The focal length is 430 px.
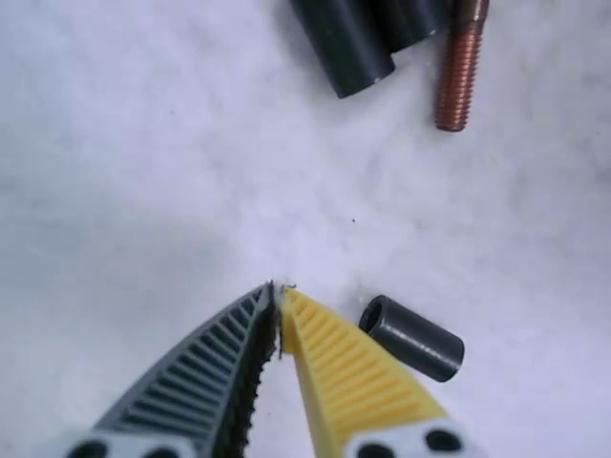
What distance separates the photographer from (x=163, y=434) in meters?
0.075

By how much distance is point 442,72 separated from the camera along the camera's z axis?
13.0 centimetres

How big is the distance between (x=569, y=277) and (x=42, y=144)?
18.5 centimetres

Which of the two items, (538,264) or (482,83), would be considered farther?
(538,264)

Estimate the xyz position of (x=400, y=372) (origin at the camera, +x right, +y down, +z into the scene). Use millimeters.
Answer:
(20, 31, 92)

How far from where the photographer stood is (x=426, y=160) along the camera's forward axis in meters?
0.140

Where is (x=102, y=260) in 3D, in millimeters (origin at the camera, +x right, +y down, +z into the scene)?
(-74, 11, 156)

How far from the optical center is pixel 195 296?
0.160 m

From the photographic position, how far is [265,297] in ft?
0.394

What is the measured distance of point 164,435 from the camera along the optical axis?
2.92 inches

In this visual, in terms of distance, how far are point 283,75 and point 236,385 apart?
91mm

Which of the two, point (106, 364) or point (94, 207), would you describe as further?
point (106, 364)

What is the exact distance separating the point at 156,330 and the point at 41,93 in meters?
0.090

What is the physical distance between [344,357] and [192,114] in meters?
0.089

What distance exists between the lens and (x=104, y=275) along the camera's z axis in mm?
158

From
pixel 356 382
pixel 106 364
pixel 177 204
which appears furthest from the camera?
pixel 106 364

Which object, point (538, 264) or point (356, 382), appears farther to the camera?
point (538, 264)

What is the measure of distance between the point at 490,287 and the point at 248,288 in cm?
8.7

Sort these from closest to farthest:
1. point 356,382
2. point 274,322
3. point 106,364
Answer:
point 356,382 → point 274,322 → point 106,364

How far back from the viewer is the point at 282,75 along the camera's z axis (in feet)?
0.435

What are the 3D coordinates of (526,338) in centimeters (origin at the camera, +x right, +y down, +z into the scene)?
(8.2, 4.1, 16.2)

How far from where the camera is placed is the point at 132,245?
15.3 centimetres

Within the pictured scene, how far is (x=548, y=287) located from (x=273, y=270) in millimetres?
98
